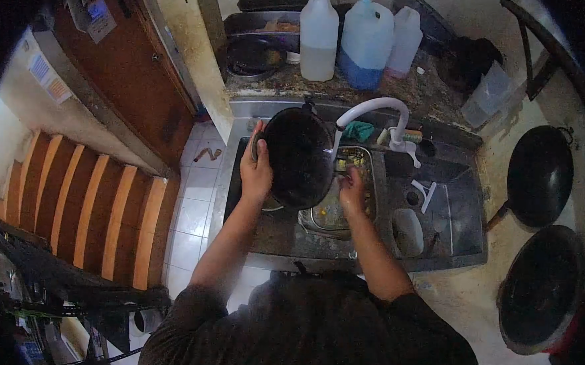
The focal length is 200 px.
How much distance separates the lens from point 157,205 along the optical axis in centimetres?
136.1

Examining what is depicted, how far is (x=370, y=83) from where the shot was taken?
626 millimetres

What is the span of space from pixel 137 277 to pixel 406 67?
6.668ft

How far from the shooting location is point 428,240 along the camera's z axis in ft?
2.651

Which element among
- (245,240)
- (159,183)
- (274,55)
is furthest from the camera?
(159,183)

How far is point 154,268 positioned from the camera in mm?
1215

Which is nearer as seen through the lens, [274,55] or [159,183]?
[274,55]

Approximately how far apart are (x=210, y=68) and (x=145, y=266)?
57.30 inches

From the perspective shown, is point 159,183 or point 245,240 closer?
point 245,240

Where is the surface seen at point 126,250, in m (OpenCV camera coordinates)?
(-1.266, 0.500, 1.103)

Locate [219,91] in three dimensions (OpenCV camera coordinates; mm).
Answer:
(-283, -356, 702)

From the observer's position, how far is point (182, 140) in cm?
161.8

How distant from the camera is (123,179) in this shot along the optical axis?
1.250m

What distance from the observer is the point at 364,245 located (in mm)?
439

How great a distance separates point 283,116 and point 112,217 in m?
1.580

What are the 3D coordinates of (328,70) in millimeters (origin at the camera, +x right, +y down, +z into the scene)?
(119, -374, 595)

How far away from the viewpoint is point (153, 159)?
1.321 meters

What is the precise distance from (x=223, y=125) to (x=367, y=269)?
822mm

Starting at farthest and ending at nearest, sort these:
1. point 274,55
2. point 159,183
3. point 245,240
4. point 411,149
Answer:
point 159,183 → point 274,55 → point 411,149 → point 245,240

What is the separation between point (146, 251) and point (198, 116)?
129.5 cm

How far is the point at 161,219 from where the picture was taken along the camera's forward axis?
1399mm

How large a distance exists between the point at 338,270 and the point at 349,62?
667mm

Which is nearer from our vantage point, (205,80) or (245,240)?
(245,240)
